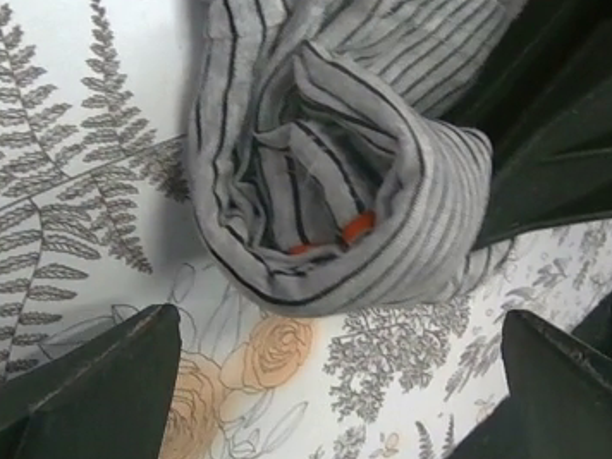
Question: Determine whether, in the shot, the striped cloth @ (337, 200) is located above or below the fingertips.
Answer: above

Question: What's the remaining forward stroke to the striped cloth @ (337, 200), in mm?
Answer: approximately 12mm

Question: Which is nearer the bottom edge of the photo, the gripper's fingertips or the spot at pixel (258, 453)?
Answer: the spot at pixel (258, 453)

